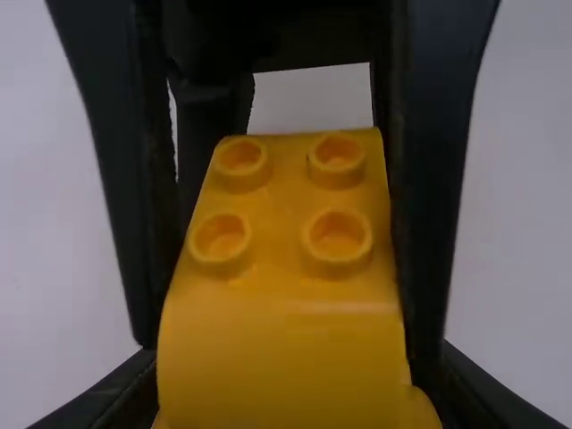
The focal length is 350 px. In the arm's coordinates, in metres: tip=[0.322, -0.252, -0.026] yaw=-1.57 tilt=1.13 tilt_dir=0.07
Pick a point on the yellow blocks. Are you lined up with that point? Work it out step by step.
Yellow blocks: at (286, 295)
Going straight down, the gripper lands at: (295, 344)
Offset right in the picture ≈ 0.006 m, after correcting for the viewing angle (in raw pixels, the point is left of the landing spot)
Offset up in the picture ≈ -0.011 m, after correcting for the viewing angle (in raw pixels, the point is above the landing spot)
Picture right, in the arm's axes = (cos(yaw), sin(yaw)) = (cos(-1.57), sin(-1.57)) = (0.001, -1.000)
Picture up, in the arm's axes = (-sin(yaw), cos(yaw)) = (1.000, 0.001)
Move = offset right × picture right + offset up × picture up = 0.006 × (0.001, -1.000) + (-0.011) × (1.000, 0.001) = (-0.011, -0.006) m
Goal = tip + move = (0.322, -0.252) + (-0.011, -0.006) = (0.311, -0.258) m
Distance to move = √((-0.011)² + (-0.006)²) = 0.013 m
Lined up (within 0.02 m)? 0.013 < 0.02, so yes
